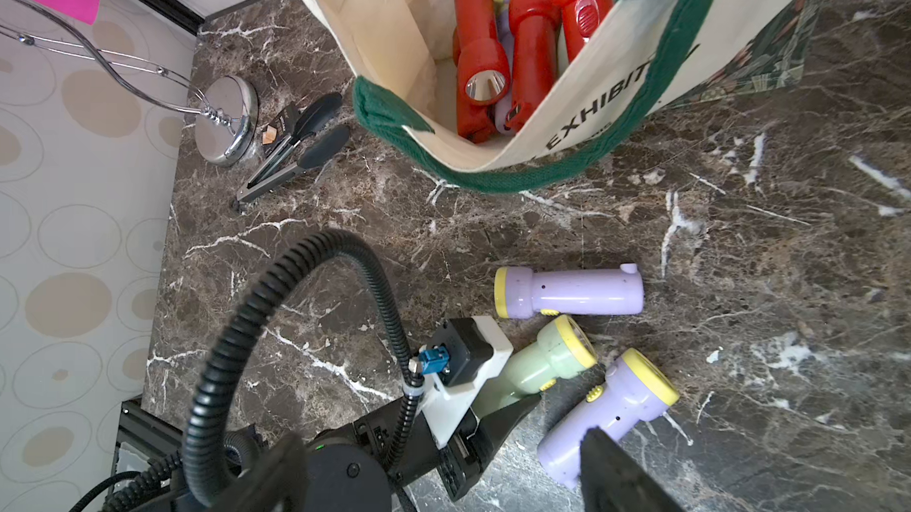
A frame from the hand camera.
To line up with the lilac flashlight located at (576, 291), the gripper must shift right.
The forward offset of the lilac flashlight located at (576, 291) from the gripper's fingertips along the tool axis is 0.18m.
